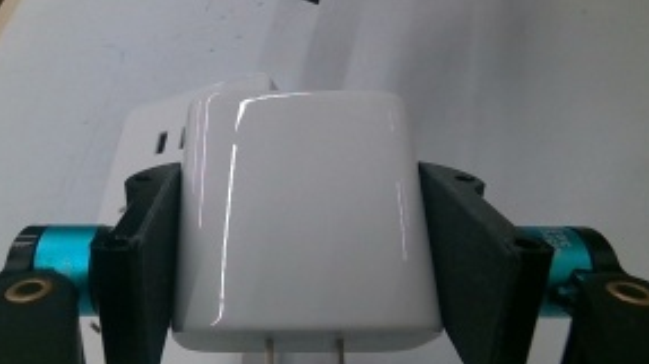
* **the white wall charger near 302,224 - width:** 4 cm
